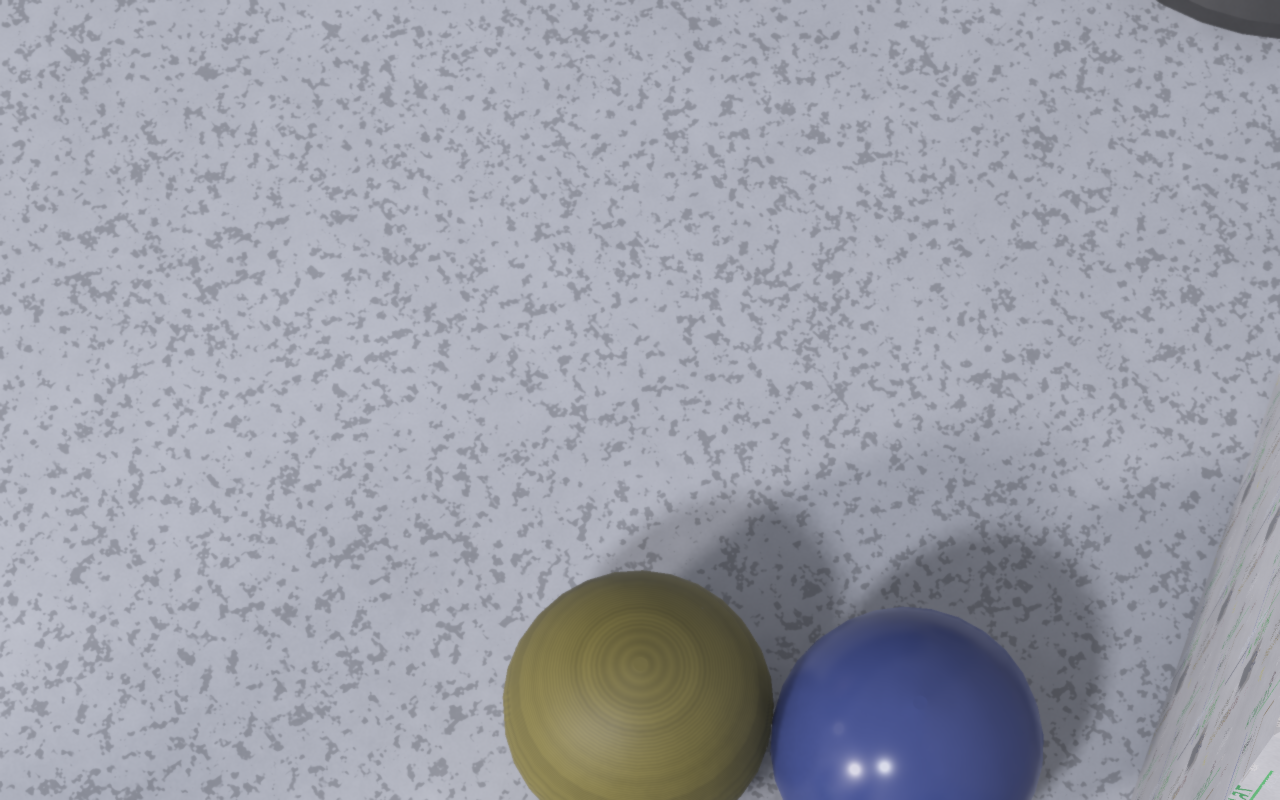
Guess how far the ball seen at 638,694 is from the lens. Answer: 28.9 inches
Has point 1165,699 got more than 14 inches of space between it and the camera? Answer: Yes
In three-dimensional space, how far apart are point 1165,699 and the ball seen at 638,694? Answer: 6.1 inches
